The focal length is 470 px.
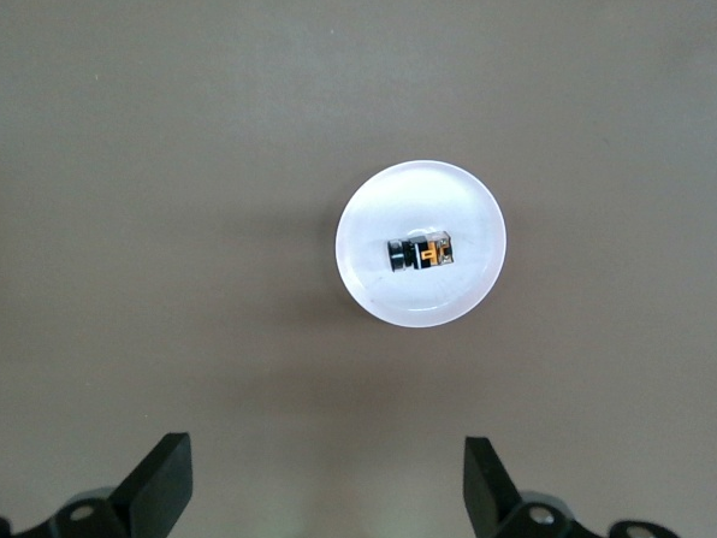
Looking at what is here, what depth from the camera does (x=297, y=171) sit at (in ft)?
1.648

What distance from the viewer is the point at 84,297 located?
1.756ft

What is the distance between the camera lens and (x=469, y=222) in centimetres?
51.5

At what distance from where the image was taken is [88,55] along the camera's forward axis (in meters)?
0.469

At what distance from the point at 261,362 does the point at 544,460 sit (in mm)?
389

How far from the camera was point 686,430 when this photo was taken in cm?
59.3

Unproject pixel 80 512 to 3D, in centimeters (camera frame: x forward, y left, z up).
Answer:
(10.3, 6.2, -5.5)

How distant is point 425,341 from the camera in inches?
21.90

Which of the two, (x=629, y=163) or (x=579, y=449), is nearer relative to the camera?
(x=629, y=163)

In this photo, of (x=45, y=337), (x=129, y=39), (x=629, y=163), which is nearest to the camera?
(x=129, y=39)

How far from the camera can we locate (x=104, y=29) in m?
0.463

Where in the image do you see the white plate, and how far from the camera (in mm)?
(420, 193), 505 mm

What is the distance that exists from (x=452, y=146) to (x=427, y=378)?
0.903 ft

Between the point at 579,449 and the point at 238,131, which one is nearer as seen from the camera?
the point at 238,131

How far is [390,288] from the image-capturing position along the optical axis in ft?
1.753

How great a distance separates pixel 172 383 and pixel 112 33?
1.270 feet

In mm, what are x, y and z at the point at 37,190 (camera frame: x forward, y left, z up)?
(503, 346, 84)

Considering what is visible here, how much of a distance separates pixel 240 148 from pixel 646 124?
1.424 ft
